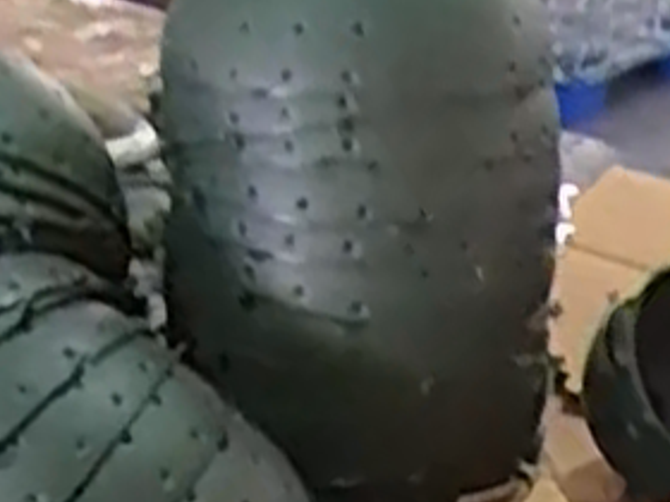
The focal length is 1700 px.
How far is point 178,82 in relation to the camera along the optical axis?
33.58 inches

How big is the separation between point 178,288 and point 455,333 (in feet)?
0.51

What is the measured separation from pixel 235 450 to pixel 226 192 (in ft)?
0.48

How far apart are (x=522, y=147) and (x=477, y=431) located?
0.15 metres

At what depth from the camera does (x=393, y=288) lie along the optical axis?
31.94 inches

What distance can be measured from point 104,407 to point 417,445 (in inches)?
7.59

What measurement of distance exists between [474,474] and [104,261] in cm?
22.1

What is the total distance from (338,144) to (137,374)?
5.61 inches

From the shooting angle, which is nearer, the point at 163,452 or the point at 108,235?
the point at 163,452

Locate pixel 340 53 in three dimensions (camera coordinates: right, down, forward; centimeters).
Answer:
(0.3, -9.2, 78.9)

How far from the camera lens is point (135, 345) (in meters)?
0.79

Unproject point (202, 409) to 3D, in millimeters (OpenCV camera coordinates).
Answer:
(-59, 71, 763)

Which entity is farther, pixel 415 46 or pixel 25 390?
pixel 415 46

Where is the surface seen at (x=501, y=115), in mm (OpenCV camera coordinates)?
(80, -65, 811)

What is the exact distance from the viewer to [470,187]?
2.656 feet

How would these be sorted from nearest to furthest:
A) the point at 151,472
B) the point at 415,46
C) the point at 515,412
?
the point at 151,472, the point at 415,46, the point at 515,412

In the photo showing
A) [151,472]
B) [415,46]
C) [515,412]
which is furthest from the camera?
[515,412]

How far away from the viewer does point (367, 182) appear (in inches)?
31.95

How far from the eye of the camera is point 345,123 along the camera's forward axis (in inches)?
31.49

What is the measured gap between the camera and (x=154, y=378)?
0.76 m

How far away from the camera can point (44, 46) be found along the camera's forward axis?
1777 millimetres

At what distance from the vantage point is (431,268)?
2.655ft

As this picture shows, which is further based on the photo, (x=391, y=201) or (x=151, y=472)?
(x=391, y=201)
